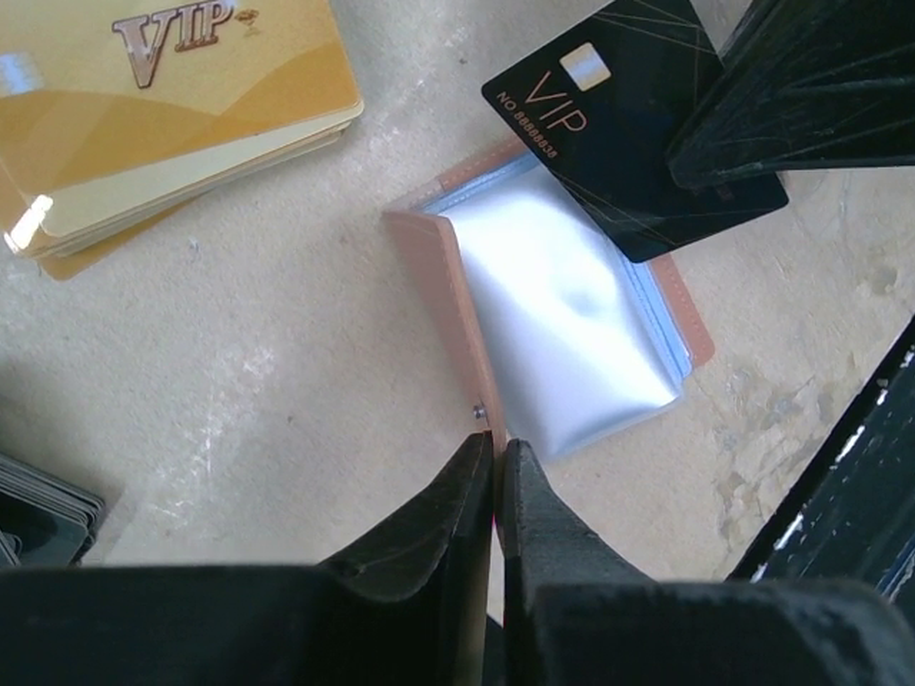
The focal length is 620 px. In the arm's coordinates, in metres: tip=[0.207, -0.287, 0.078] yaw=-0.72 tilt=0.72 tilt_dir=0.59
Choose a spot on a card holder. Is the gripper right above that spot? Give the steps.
Card holder: pixel (559, 382)
Spot straight below the gripper: (464, 388)
Error right in the image ≈ 0.029 m
Error up in the image ≈ 0.004 m
Image right, in the arm's axes = (cos(yaw), sin(yaw)) = (cos(-0.72), sin(-0.72)) = (0.752, -0.659)
Image up, in the arm's axes = (-sin(yaw), cos(yaw)) = (0.659, 0.752)
Move = error right · image right + error up · image up = 0.029 · (0.752, -0.659) + 0.004 · (0.659, 0.752) = (0.024, -0.016) m
Goal = tip + move = (0.207, -0.287) + (0.024, -0.016) = (0.231, -0.303) m
Distance to move = √(0.024² + (-0.016)²) = 0.029 m
Lined up (within 0.02 m)? 0.029 ≥ 0.02, so no
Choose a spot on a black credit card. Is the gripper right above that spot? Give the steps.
Black credit card: pixel (596, 99)
Spot straight below the gripper: (464, 388)
Error right in the image ≈ 0.028 m
Error up in the image ≈ 0.086 m
Image right, in the arm's axes = (cos(yaw), sin(yaw)) = (cos(-0.72), sin(-0.72)) = (0.752, -0.659)
Image up, in the arm's axes = (-sin(yaw), cos(yaw)) = (0.659, 0.752)
Move = error right · image right + error up · image up = 0.028 · (0.752, -0.659) + 0.086 · (0.659, 0.752) = (0.078, 0.046) m
Goal = tip + move = (0.207, -0.287) + (0.078, 0.046) = (0.285, -0.241) m
Distance to move = √(0.078² + 0.046²) = 0.091 m
Lined up (within 0.02 m)? 0.091 ≥ 0.02, so no
